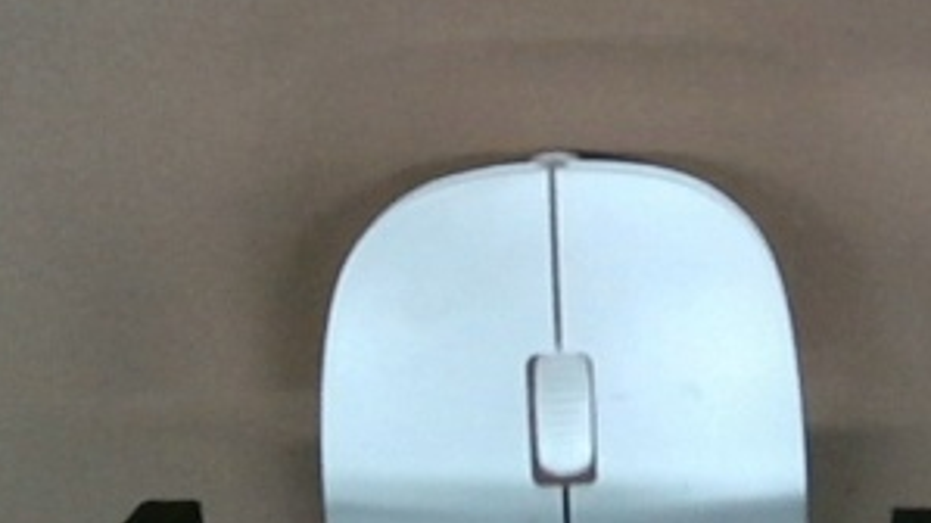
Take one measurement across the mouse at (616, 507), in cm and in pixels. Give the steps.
Physical size ≈ 5.5 cm
Edge pixels: (325, 507), (804, 507)
Size in pixels = 804 − 325 = 479 px
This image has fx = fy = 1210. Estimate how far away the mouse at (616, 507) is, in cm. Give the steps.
Depth = focal length × physical size ÷ size in pixels = 1210 × 5.5 ÷ 479 = 13.9 cm
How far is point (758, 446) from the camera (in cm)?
13.8
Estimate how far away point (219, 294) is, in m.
0.150
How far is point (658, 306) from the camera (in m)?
0.136
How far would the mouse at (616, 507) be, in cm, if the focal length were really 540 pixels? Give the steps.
Depth = focal length × physical size ÷ size in pixels = 540 × 5.5 ÷ 479 = 6.2 cm
